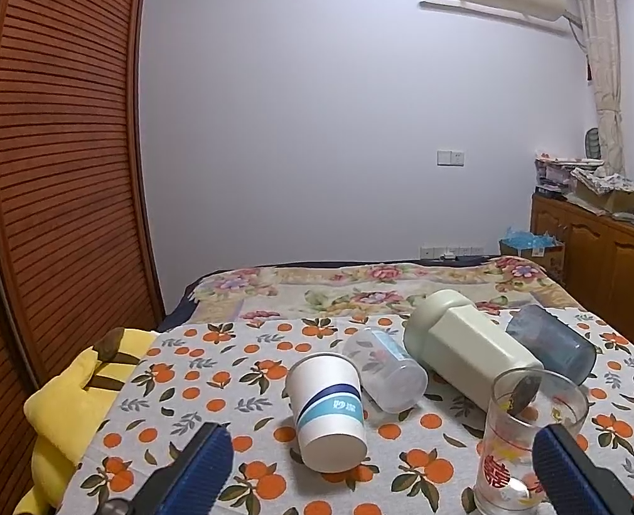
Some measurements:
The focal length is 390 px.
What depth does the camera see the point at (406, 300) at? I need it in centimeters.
123.4 cm
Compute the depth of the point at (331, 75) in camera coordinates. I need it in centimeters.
206.5 cm
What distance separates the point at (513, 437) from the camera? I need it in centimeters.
17.8 cm
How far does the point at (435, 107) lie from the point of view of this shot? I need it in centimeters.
211.4 cm
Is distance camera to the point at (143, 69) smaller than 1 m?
No
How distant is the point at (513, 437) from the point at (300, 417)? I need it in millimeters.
162 mm
